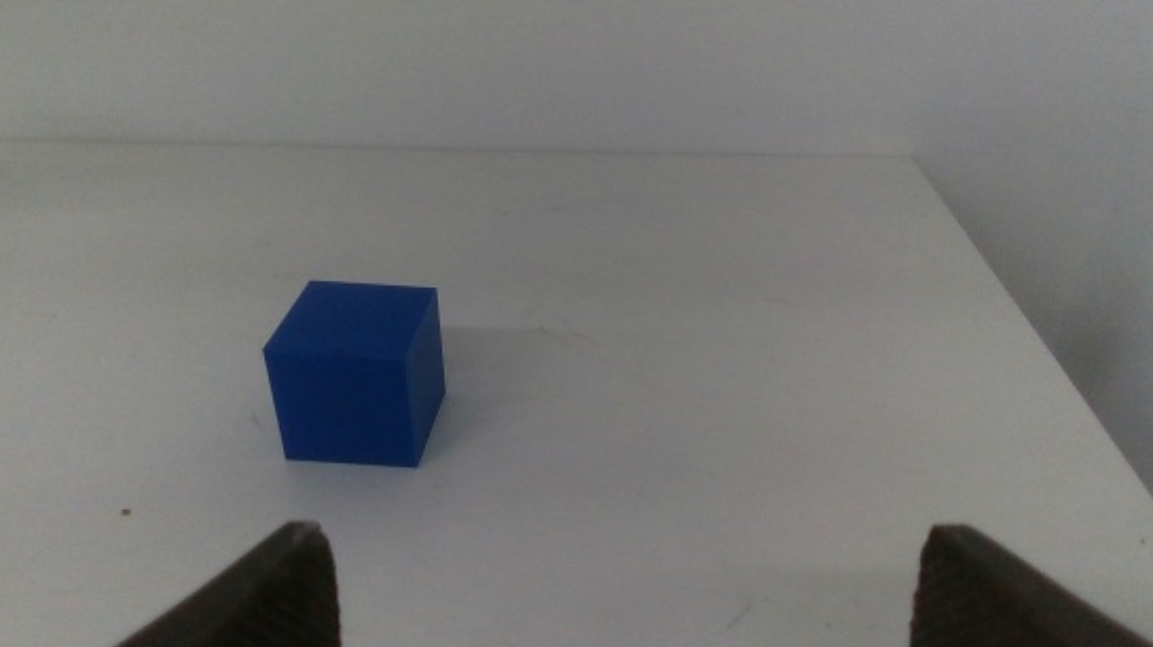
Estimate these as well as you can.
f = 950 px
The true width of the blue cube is 7 centimeters.
